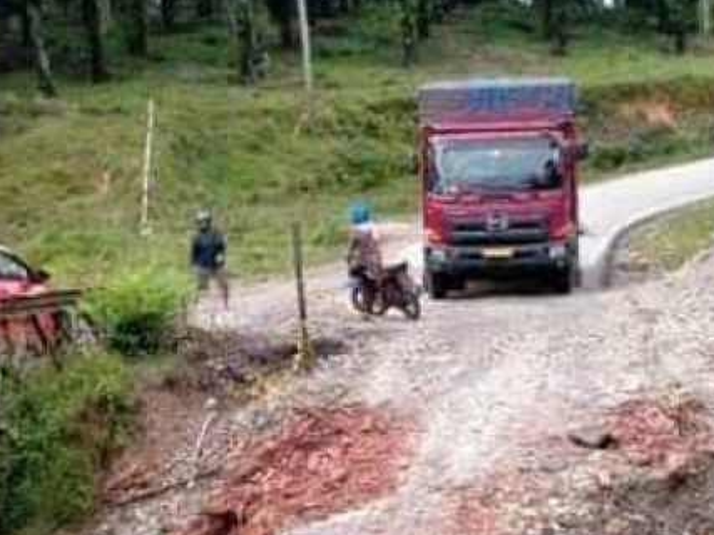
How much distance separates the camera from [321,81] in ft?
180

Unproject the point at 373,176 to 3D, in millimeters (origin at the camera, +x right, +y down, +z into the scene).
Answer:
(445, -2340, 45839)

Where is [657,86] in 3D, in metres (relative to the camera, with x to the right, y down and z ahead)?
(9.75, -5.85, 57.10)

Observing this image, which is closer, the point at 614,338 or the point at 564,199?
the point at 614,338

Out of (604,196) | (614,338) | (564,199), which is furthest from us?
(604,196)

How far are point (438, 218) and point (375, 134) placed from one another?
2498cm

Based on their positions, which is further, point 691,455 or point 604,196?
point 604,196

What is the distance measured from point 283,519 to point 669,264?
1624 centimetres

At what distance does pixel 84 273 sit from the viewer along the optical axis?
27.6 metres

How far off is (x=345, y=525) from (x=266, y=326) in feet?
27.1

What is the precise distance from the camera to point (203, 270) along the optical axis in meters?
22.7

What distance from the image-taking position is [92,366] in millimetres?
16580

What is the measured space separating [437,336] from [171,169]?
23839 mm

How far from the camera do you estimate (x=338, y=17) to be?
7015cm

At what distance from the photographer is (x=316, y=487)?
13520 mm

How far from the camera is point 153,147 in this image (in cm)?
4325

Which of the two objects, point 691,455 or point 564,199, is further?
point 564,199

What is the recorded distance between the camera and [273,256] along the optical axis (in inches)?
1313

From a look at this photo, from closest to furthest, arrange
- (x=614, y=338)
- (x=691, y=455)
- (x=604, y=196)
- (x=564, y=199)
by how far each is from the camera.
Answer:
(x=691, y=455) → (x=614, y=338) → (x=564, y=199) → (x=604, y=196)

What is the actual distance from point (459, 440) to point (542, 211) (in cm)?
1023

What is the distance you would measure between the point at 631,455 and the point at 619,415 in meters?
0.97

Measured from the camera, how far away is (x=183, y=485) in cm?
1525

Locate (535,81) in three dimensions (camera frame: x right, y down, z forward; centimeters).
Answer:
(252, -260, 2482)
